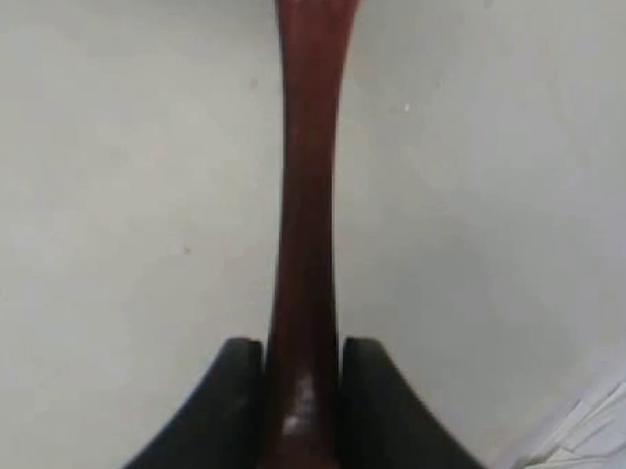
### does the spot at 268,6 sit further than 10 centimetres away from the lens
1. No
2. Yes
2. Yes

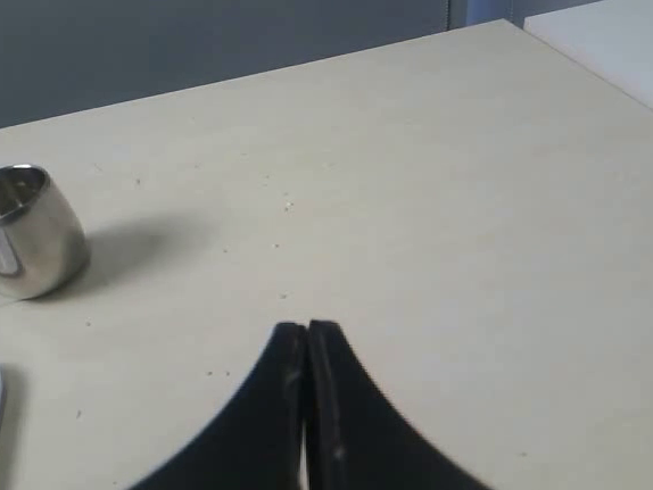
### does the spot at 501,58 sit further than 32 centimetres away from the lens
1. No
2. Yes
2. Yes

